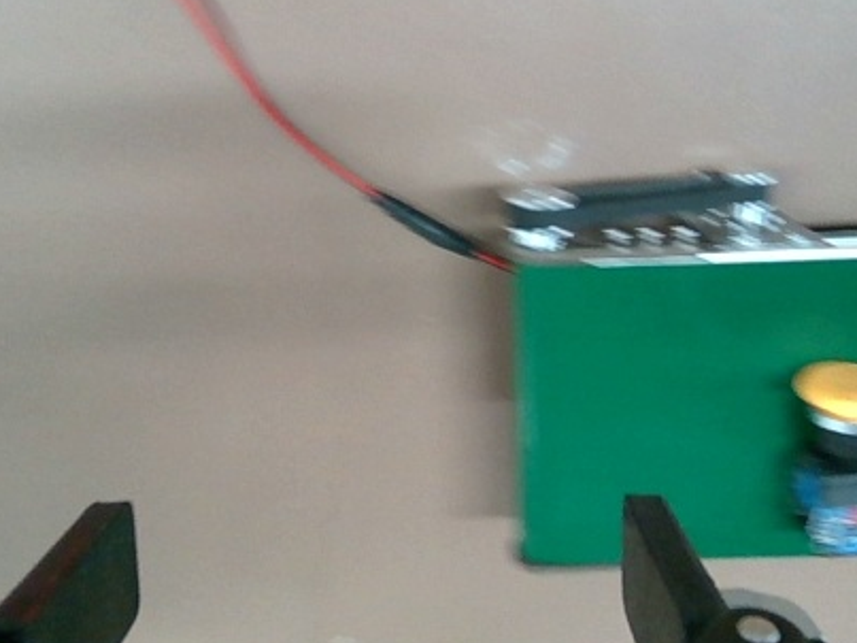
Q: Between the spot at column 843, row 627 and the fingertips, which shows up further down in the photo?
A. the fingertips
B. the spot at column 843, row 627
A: B
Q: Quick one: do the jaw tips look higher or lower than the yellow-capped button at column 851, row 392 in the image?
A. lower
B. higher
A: A
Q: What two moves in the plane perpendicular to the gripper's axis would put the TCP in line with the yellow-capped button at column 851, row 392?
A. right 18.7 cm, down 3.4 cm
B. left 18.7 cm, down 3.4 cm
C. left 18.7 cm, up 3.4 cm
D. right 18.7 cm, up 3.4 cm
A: A
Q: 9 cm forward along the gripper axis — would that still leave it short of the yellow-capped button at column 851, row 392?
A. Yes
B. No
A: A
